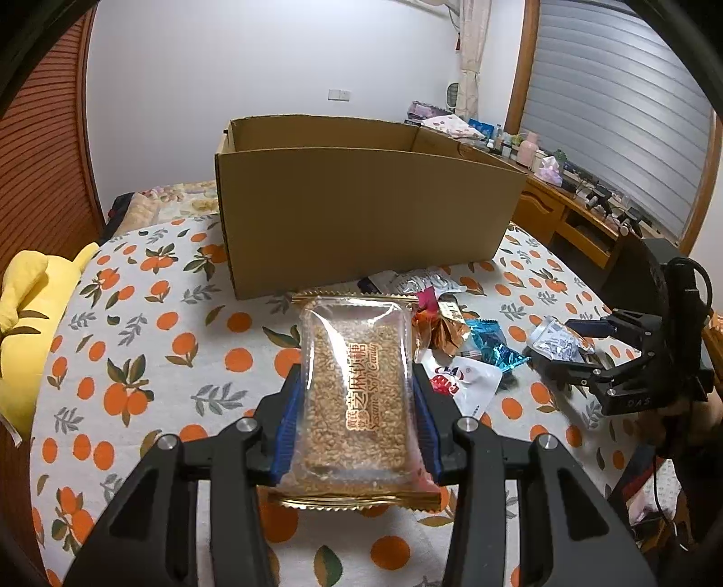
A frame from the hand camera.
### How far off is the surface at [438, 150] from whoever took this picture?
37 cm.

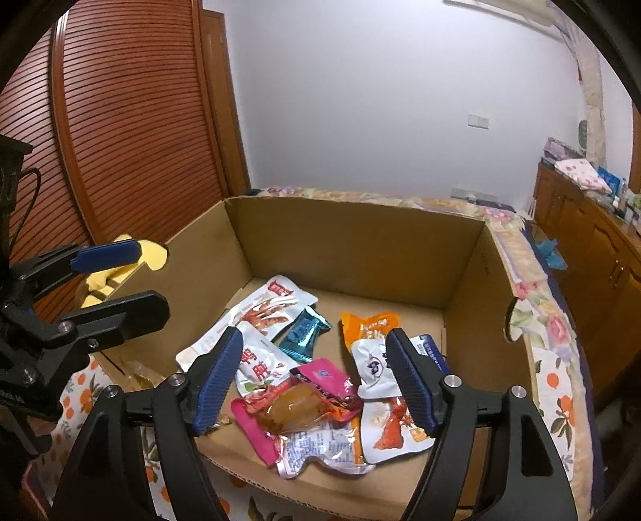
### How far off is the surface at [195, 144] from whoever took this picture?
91 cm.

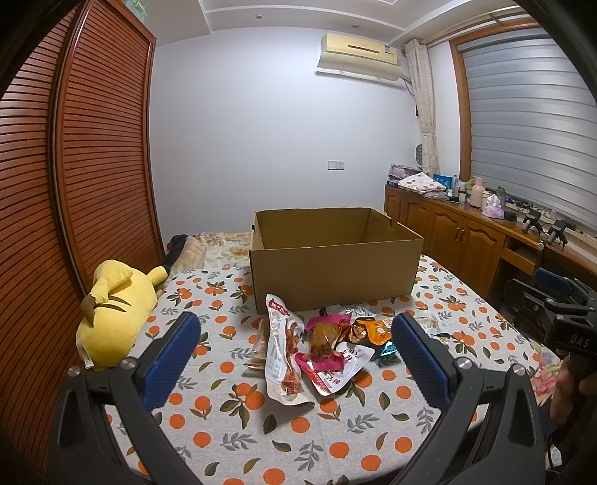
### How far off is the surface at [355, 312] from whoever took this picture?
36 cm.

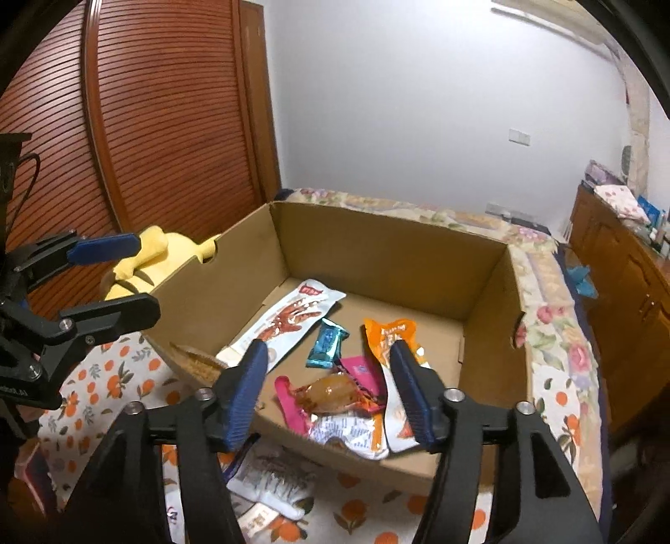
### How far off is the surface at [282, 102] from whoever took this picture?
178 cm.

